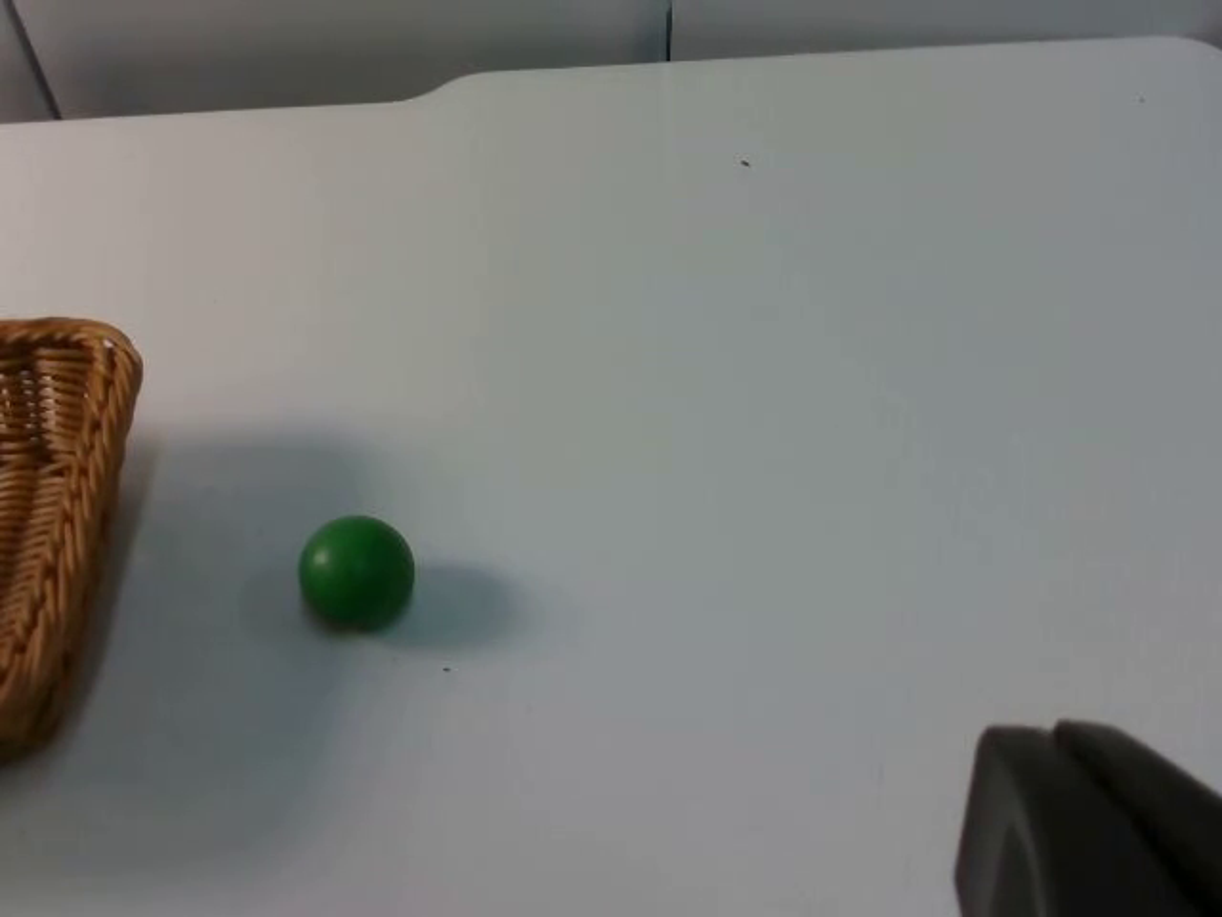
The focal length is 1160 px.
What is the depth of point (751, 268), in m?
0.617
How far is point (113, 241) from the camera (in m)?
0.633
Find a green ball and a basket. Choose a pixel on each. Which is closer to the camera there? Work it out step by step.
Green ball: pixel (354, 568), depth: about 44.3 cm
Basket: pixel (69, 373), depth: about 49.1 cm
Compare the depths: 44.3 < 49.1
Answer: green ball
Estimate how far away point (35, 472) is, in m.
0.491
